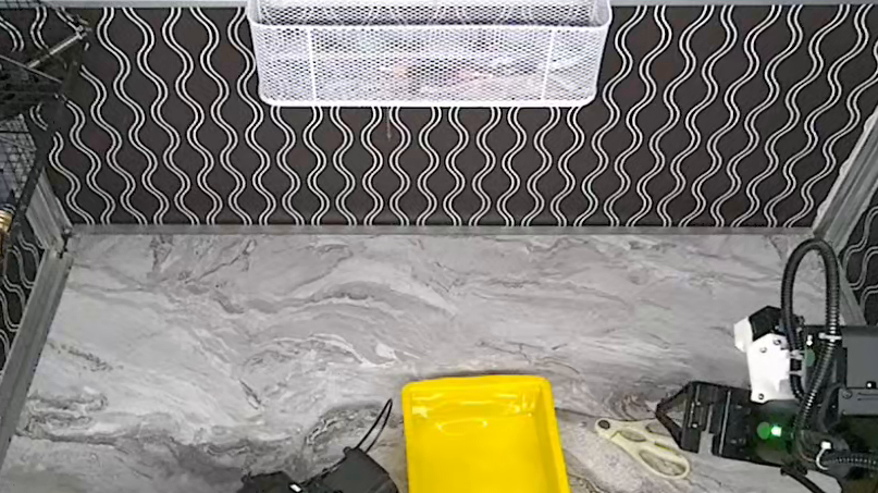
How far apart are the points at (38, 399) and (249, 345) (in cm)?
27.5
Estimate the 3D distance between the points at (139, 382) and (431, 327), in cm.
39.5
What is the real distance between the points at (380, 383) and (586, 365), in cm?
27.7
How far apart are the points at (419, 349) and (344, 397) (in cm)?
12.3
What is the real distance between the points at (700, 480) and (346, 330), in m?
0.491
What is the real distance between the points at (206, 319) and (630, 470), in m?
0.599
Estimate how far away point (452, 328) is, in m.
1.118
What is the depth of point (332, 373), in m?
1.069
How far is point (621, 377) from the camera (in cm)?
107.0
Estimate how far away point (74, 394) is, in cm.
104.8
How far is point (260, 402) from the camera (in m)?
1.040
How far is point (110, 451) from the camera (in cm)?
99.7
